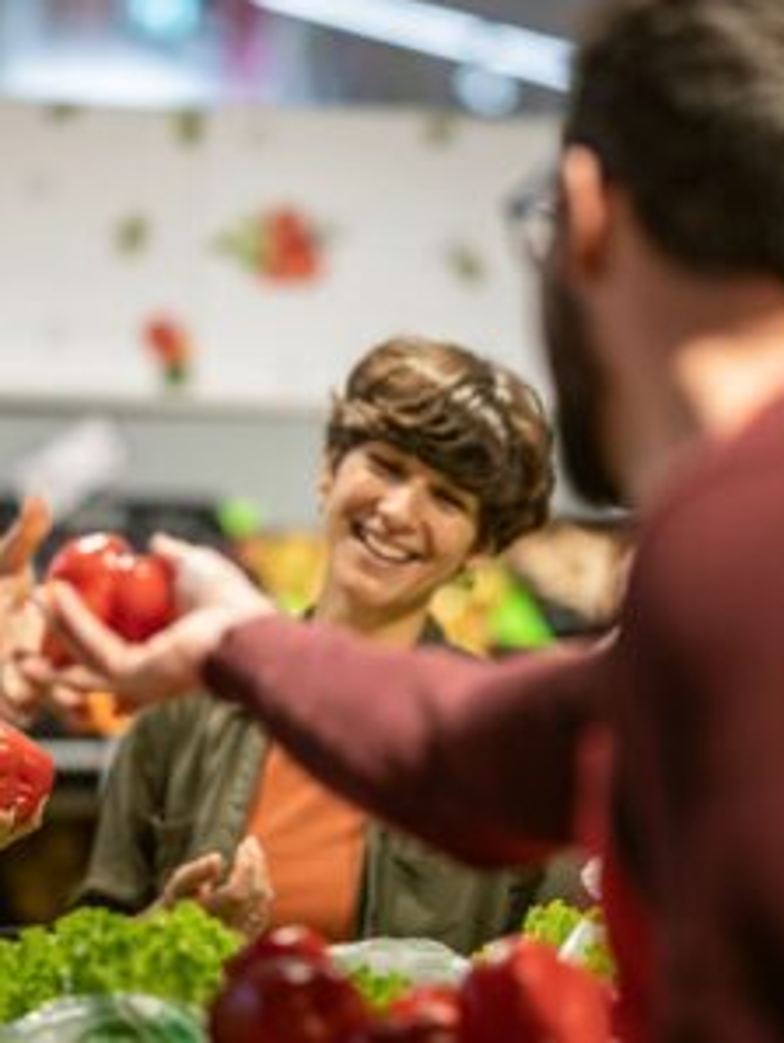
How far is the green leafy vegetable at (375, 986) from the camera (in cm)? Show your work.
Endpoints: (355, 970), (384, 1008)
Physical size ≈ 4.6 cm
Apparent size = √((384 - 355)² + (1008 - 970)²) = 48 px
Focal length ≈ 2870 px
Depth = focal length · physical size / apparent size = 2870 · 4.6 / 48 = 275.0 cm
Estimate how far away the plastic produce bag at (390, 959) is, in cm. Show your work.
Endpoints: (336, 961), (468, 962)
Physical size ≈ 13.6 cm
Apparent size = √((468 - 336)² + (962 - 961)²) = 132 px
Depth = focal length · physical size / apparent size = 2870 · 13.6 / 132 = 295.7 cm
